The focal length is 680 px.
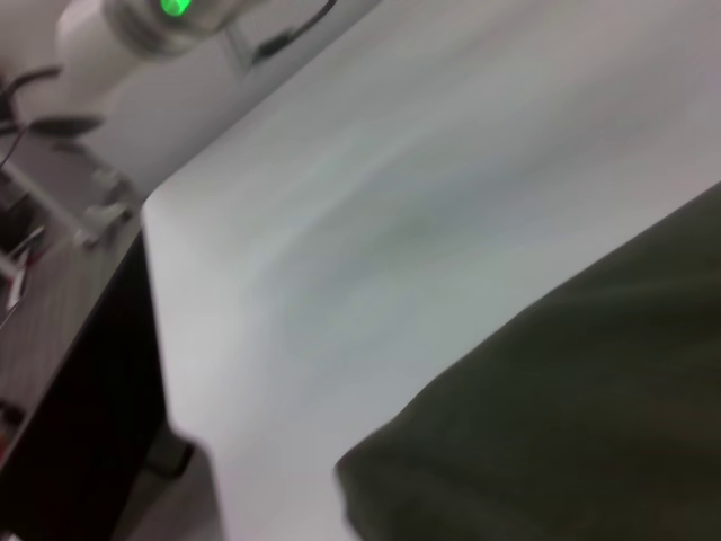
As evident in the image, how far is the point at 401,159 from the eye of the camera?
500 mm

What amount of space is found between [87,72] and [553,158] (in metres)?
0.262

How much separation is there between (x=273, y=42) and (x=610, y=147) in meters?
0.497

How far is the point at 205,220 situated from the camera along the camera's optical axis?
62.6 centimetres

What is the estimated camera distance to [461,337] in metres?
0.341

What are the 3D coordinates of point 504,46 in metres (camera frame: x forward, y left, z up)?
(0.528, -0.105, 0.174)

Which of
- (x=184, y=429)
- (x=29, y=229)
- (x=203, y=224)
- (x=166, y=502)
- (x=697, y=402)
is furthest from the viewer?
(x=29, y=229)

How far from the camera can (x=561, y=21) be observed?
1.650 feet

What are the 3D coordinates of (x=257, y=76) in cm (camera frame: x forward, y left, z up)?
(77.7, 12.4, 22.4)

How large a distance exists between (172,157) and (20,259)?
11.467ft

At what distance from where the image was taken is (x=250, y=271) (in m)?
0.512

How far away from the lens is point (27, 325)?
10.260 feet

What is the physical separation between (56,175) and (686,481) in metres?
3.216

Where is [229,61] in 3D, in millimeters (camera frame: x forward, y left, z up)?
(764, 153, 236)

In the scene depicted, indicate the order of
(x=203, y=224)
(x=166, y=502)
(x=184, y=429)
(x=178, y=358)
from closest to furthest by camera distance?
1. (x=184, y=429)
2. (x=178, y=358)
3. (x=203, y=224)
4. (x=166, y=502)

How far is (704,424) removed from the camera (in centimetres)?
20.8

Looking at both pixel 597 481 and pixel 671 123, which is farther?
pixel 671 123

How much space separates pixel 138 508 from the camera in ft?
2.409

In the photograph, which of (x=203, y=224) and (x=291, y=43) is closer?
(x=203, y=224)

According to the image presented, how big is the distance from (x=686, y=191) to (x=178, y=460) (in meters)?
0.599

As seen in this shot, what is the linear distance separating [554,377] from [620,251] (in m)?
0.060

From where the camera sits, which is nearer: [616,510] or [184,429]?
[616,510]

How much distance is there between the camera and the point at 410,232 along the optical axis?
42.9cm
